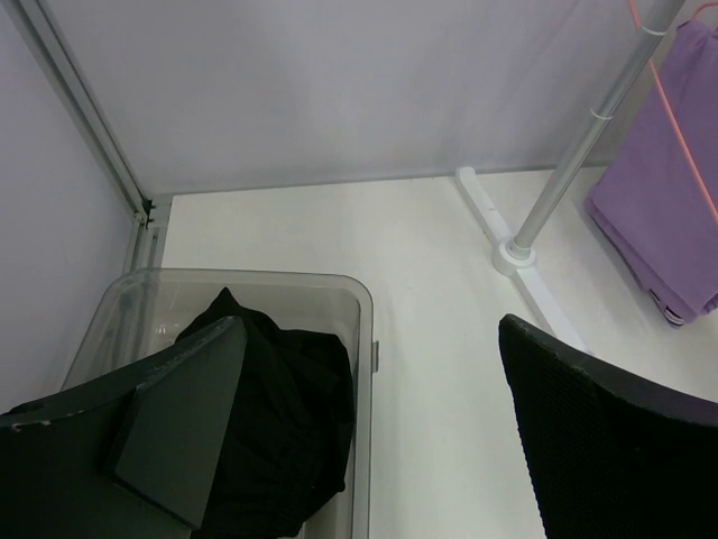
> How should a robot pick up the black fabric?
Pinch a raised fold and lift gently.
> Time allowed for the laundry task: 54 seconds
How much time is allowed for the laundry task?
54 seconds
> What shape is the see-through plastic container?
It is a rectangular box with rounded corners.
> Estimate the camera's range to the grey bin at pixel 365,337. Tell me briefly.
It's about 474 mm away.
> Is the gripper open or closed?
The gripper is open.
